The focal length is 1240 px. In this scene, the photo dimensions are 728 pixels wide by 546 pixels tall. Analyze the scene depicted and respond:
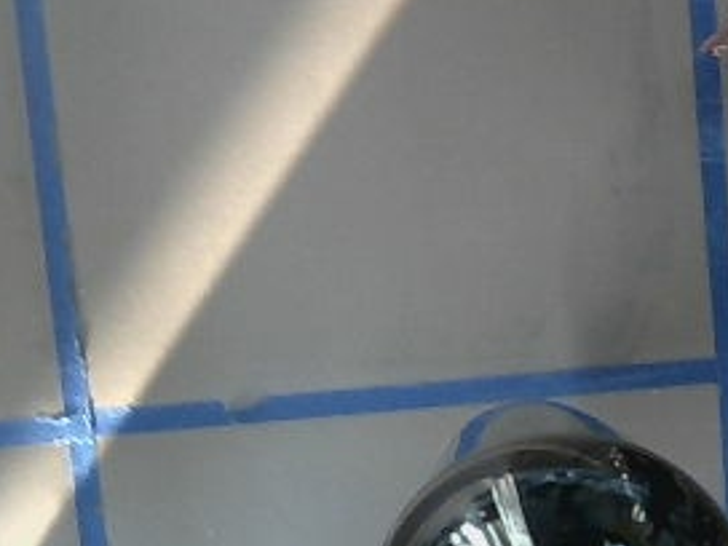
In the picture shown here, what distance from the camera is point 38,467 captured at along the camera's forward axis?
0.480 metres

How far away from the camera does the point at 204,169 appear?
1.547 feet

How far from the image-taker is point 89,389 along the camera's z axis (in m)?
0.477

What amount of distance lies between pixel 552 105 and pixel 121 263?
16.9cm

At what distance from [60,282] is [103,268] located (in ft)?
0.055

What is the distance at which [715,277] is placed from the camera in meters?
0.450

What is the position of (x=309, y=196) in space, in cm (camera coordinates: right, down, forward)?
(-2.0, -2.8, 46.7)

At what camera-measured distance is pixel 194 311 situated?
47.2cm

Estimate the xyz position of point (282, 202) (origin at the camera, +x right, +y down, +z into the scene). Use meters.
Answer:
(-0.029, -0.026, 0.468)

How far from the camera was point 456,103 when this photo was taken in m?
0.461

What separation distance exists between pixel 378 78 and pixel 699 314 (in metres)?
0.146

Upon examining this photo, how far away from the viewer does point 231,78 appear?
47.0 centimetres

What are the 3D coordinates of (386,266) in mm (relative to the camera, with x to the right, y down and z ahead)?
(9, -2, 464)

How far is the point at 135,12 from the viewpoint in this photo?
47.4cm

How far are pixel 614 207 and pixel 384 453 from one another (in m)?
0.126

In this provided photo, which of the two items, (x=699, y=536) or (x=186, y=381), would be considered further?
(x=186, y=381)

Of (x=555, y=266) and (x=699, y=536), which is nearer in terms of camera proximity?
(x=699, y=536)

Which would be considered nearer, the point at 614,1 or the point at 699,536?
the point at 699,536

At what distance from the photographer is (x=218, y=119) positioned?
0.471 m

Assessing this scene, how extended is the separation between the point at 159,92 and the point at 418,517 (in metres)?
0.288

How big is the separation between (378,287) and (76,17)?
0.146m
